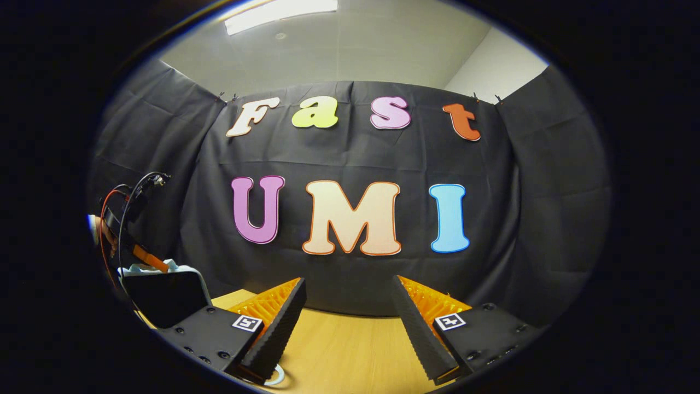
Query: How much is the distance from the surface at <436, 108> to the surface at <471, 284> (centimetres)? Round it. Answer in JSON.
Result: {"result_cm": 102}
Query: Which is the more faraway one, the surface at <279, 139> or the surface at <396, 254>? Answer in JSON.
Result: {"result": "surface at <279, 139>"}
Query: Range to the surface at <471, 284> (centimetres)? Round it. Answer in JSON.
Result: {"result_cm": 58}
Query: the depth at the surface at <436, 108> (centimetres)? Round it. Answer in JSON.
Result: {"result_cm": 74}
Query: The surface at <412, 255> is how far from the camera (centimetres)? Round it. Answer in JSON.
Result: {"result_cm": 61}
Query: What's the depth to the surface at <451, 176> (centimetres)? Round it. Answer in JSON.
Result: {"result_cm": 66}
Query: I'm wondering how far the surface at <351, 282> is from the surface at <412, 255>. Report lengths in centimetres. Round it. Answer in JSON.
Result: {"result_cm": 26}
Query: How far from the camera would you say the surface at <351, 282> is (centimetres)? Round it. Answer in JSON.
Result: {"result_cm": 61}
